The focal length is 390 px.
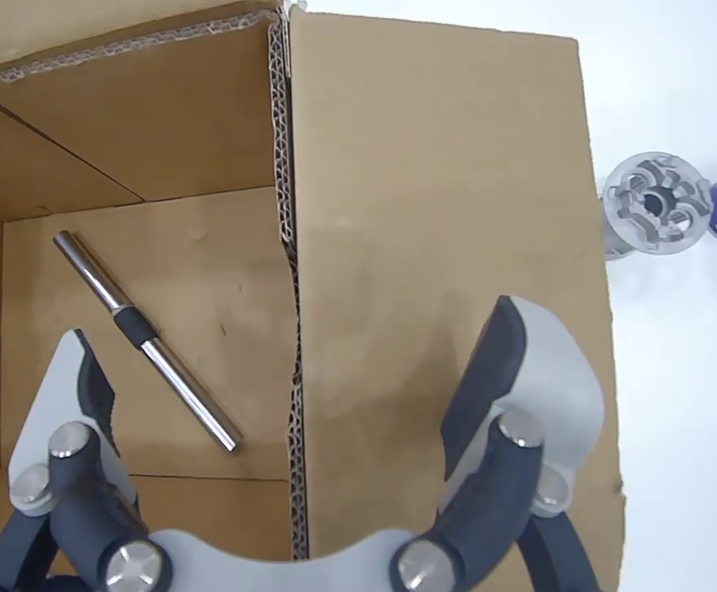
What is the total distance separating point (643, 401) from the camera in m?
0.282

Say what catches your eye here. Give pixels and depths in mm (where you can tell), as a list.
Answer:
- black band [132,324]
- grey metal fitting [656,213]: 240 mm

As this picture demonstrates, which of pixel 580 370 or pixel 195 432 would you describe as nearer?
pixel 580 370

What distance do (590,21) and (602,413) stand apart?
0.342 meters

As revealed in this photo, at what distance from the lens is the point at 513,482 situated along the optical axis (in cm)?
7.3

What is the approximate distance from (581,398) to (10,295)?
413 millimetres

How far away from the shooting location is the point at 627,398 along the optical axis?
283 millimetres

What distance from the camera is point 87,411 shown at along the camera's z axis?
0.081 meters

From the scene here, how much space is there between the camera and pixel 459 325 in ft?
0.494

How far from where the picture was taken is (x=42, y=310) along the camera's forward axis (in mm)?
302

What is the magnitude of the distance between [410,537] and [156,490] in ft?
0.901

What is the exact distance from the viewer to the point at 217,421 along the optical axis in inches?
10.98

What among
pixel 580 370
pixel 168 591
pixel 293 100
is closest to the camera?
pixel 168 591

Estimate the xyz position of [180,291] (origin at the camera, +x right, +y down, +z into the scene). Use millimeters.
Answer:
(-141, 1, 296)

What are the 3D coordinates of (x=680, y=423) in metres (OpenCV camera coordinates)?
(0.210, 0.085, 0.279)

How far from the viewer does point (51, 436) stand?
0.240ft

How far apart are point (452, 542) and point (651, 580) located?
305mm
